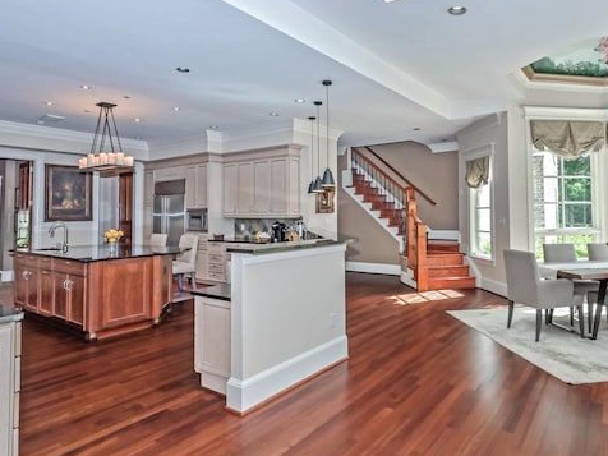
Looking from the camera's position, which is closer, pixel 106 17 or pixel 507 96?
pixel 106 17

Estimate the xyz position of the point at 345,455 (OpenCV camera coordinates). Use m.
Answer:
(0.23, 1.24, 2.32)

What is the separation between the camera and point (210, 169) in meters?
8.08

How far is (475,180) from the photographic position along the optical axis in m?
7.34

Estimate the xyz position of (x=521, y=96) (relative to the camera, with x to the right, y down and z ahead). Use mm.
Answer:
(3340, -2015, 6415)

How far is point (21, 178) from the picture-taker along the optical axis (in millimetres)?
8531

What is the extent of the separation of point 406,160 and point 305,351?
23.7 feet

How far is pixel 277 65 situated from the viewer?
173 inches

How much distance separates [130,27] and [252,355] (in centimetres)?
283

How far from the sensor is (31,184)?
8.23m

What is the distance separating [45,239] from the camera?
331 inches

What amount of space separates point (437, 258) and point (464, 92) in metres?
2.89

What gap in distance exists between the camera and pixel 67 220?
28.4ft

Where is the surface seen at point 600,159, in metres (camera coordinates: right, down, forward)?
(4.74, -1.10, 6.66)

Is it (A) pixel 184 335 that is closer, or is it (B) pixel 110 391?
(B) pixel 110 391

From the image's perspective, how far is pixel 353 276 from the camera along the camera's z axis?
29.5 ft

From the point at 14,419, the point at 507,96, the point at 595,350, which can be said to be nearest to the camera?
the point at 14,419

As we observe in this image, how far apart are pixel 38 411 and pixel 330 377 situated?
2.05 meters

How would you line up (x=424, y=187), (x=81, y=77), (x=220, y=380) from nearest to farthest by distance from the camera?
(x=220, y=380) → (x=81, y=77) → (x=424, y=187)

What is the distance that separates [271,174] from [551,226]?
4.69 meters

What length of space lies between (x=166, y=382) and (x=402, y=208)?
685 centimetres

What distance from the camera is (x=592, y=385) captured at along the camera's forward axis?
127 inches

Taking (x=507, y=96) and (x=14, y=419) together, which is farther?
(x=507, y=96)
